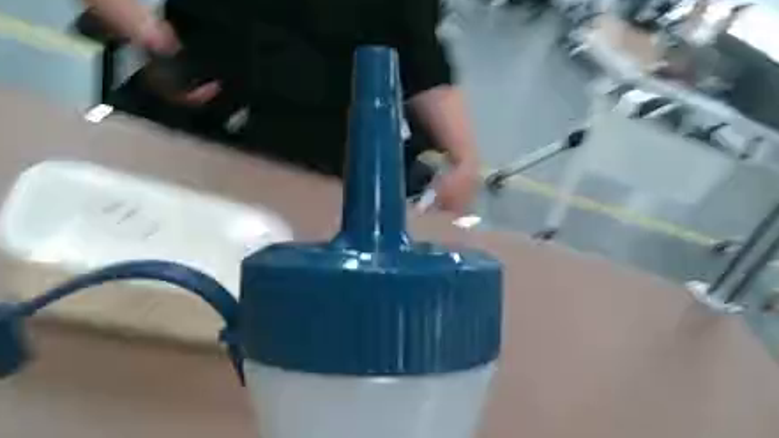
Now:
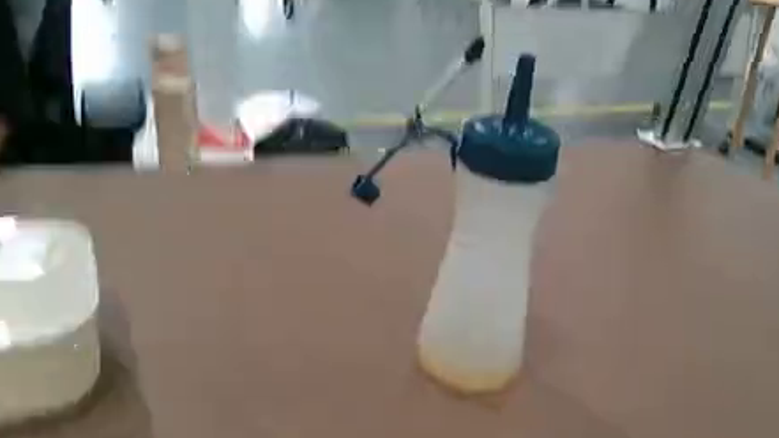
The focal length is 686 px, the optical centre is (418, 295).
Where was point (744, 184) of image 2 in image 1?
[760, 361]
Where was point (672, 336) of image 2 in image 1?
out of view
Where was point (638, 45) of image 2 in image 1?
[722, 186]
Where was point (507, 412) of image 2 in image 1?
out of view
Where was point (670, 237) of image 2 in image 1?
[684, 380]
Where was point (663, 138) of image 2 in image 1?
[709, 294]
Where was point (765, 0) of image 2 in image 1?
out of view
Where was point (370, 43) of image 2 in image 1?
[481, 90]
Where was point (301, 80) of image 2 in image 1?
hidden
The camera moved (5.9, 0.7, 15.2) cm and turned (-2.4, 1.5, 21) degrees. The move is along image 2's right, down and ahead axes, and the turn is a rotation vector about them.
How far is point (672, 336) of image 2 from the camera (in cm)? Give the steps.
Match in image 1: out of view, so can't triangulate
Depth ≈ 49.8 cm
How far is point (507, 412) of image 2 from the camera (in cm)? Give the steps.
Match in image 1: out of view, so can't triangulate
Depth ≈ 41.1 cm
